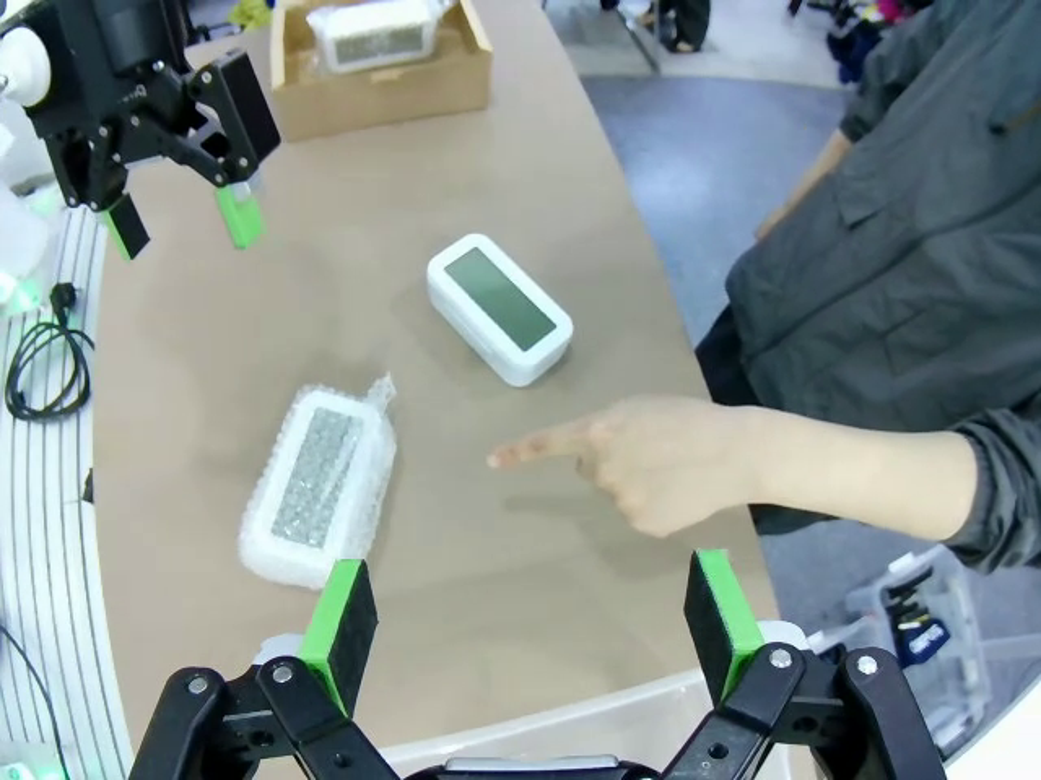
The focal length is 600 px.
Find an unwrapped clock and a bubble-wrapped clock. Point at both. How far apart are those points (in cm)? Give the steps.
Unwrapped clock: at (498, 311), depth ≈ 50.6 cm
Bubble-wrapped clock: at (317, 488), depth ≈ 42.1 cm
Offset in the image plane ≈ 19.3 cm
Depth offset = 50.6 - 42.1 = 8.5 cm
Straight-line distance = sqrt(offset in the image plane^2 + depth offset^2) = sqrt(19.3^2 + 8.5^2) = 21.1 cm
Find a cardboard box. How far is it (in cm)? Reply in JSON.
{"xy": [391, 96], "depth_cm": 58.7}
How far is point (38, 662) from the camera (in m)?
0.494
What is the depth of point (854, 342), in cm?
50.8
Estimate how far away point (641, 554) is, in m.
0.492
